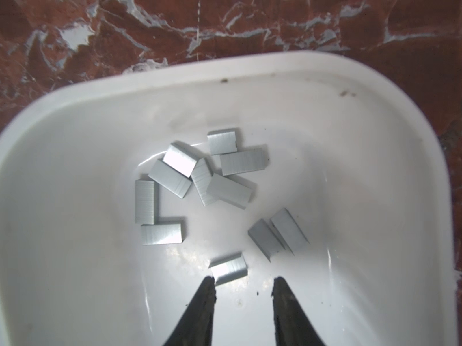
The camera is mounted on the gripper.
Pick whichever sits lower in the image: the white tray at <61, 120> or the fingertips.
The fingertips
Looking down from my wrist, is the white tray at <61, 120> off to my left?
Yep
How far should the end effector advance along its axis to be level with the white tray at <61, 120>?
0.9 cm
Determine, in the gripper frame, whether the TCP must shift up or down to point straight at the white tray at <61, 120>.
Up
